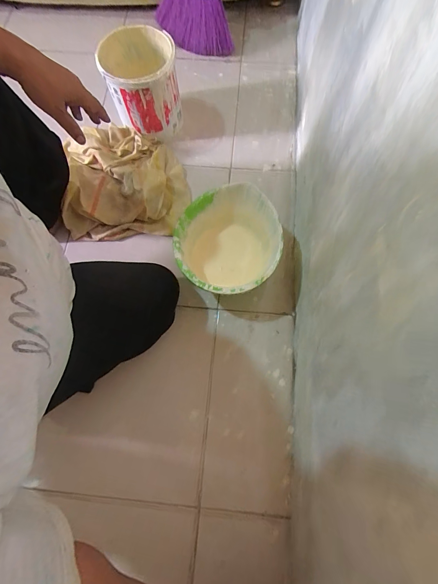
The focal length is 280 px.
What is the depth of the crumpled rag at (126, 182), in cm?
74.5
